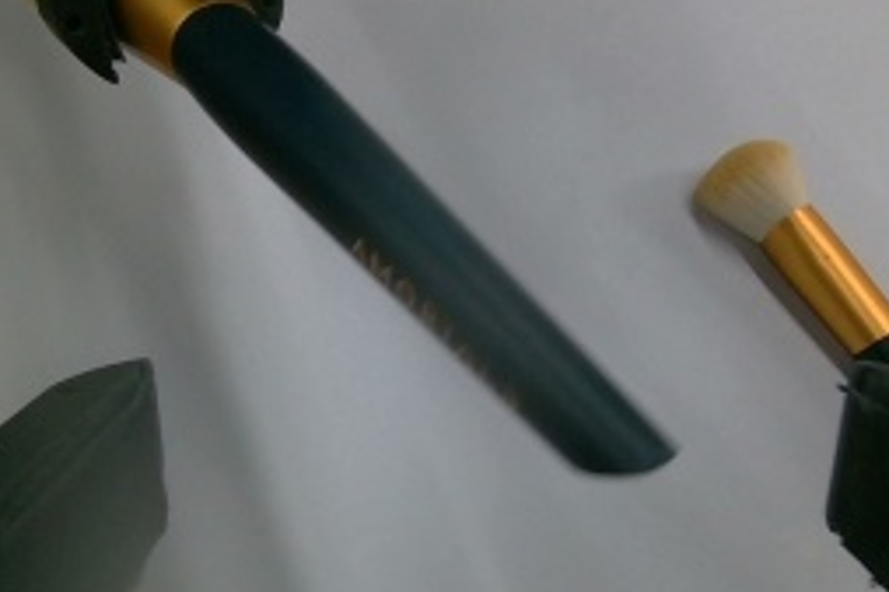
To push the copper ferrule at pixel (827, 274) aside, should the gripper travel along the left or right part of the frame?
right

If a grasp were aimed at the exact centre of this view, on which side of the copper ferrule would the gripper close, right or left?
left

